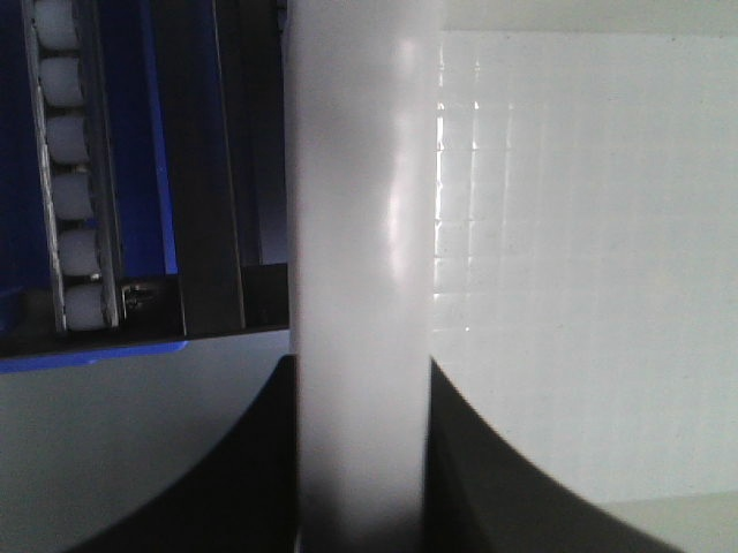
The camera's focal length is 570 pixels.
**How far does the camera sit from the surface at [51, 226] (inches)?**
Approximately 13.4 inches.

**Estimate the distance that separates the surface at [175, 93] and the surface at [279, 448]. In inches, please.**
I'd say 11.5 inches.

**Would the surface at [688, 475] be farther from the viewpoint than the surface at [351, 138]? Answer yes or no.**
yes

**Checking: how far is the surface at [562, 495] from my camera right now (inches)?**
Its depth is about 2.8 inches.

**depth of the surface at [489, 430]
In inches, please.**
Roughly 3.5 inches.

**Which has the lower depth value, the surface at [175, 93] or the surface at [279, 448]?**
Closer: the surface at [279, 448]

